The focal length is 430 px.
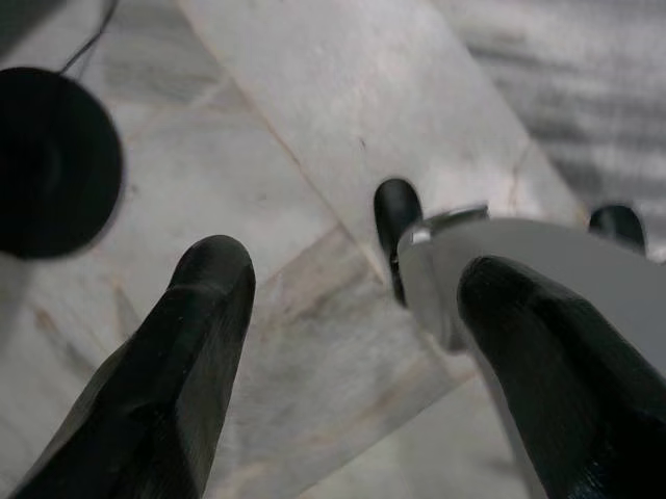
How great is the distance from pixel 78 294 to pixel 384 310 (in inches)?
19.49

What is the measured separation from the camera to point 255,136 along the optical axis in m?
0.626

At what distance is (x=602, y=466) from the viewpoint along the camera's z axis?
6.1 centimetres

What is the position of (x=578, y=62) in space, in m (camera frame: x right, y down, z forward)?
(0.336, -0.264, 0.583)

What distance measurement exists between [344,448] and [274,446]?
115 millimetres

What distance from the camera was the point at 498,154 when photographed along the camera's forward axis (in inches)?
23.85

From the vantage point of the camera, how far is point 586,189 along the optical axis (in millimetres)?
602

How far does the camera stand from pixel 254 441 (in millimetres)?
687

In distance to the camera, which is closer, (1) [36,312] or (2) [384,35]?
(2) [384,35]

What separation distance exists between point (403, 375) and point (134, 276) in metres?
0.453

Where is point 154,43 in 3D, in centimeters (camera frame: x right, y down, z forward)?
(-27.2, -31.2, 62.3)

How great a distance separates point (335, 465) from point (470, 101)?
60.0 cm

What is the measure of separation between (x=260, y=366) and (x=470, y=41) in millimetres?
576

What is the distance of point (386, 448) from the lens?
674 millimetres

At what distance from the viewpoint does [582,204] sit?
1.983 ft

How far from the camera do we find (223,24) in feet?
2.004

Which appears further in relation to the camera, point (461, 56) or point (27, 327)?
point (27, 327)

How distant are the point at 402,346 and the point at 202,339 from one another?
0.611m

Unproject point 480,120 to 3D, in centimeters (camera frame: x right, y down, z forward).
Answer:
(20.5, -18.9, 60.2)

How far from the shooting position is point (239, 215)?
64.1 centimetres
